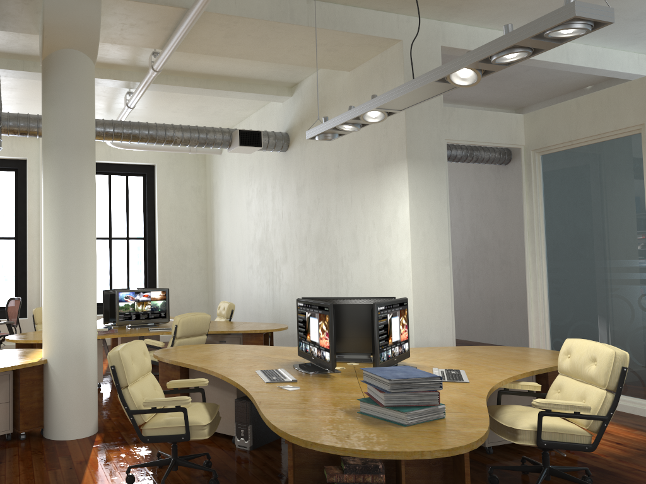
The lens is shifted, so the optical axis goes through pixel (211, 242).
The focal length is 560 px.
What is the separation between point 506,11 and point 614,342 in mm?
3846

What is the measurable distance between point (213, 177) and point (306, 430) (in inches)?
389

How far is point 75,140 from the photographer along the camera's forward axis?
5.37 m

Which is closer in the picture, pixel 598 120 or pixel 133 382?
pixel 133 382

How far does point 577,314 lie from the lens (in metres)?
6.36

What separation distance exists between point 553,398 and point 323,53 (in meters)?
4.50

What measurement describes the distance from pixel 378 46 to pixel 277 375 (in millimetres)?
4314

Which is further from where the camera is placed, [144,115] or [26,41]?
[144,115]

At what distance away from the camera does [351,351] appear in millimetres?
4859

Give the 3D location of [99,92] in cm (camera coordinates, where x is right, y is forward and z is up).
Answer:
(-180, 899, 240)

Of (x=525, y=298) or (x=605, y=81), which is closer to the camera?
(x=605, y=81)

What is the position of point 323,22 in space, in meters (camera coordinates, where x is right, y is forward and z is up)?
(1.22, 6.05, 2.38)

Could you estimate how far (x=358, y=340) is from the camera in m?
4.84

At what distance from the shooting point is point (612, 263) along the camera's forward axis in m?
6.00

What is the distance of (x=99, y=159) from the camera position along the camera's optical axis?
12071 mm

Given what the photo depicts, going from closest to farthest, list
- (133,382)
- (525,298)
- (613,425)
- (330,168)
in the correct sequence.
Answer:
(133,382), (613,425), (330,168), (525,298)

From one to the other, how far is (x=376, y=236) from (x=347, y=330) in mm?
2296

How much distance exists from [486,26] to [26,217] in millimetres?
8947

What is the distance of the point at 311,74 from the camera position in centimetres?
832

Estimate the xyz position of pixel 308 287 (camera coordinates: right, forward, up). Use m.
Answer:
(1.46, 8.43, -0.68)

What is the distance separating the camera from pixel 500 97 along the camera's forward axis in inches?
379

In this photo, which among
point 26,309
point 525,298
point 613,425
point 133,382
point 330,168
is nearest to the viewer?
point 133,382

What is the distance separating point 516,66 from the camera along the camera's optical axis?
816 cm
